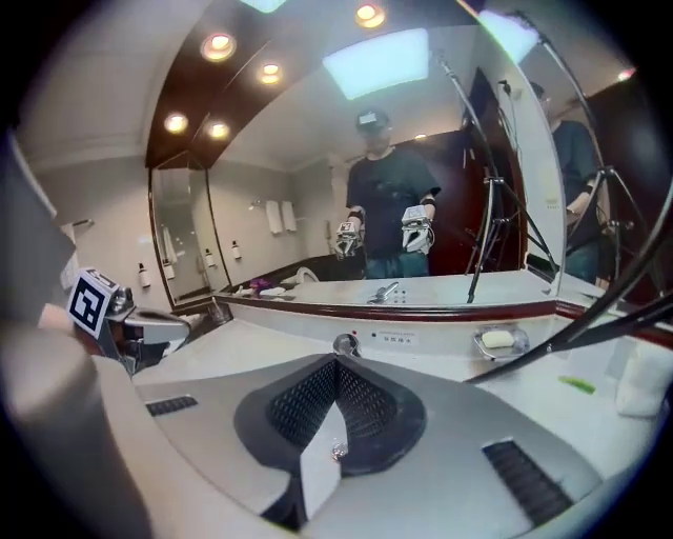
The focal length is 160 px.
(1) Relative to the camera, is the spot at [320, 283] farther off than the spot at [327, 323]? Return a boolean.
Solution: true
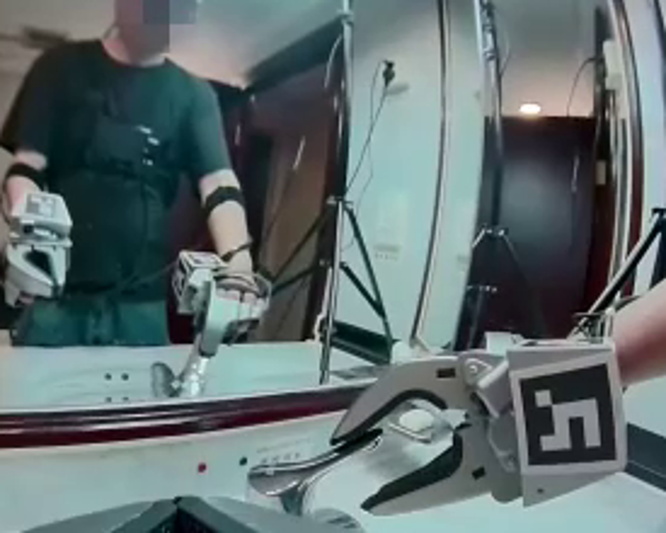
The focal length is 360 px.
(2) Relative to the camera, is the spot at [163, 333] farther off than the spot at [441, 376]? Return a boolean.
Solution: true
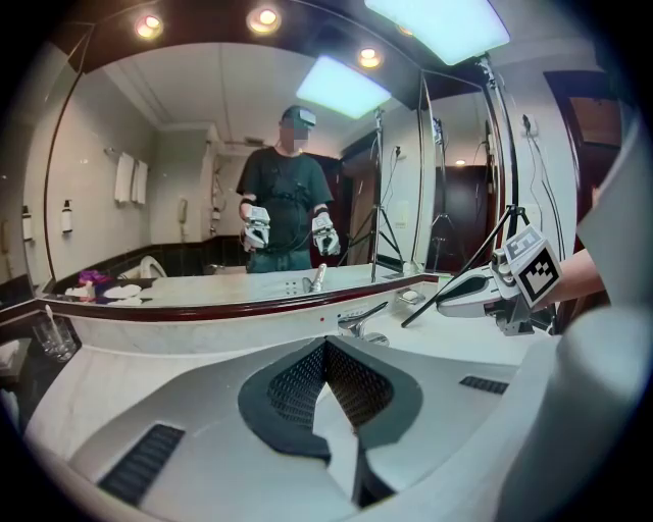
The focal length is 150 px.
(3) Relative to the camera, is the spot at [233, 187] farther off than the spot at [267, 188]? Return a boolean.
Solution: true
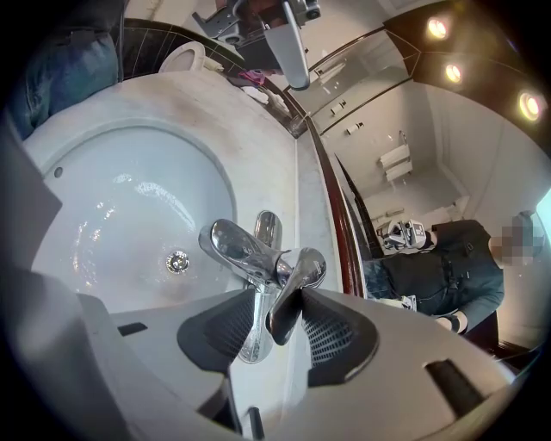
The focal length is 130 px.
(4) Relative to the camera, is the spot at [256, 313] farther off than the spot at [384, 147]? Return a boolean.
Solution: false
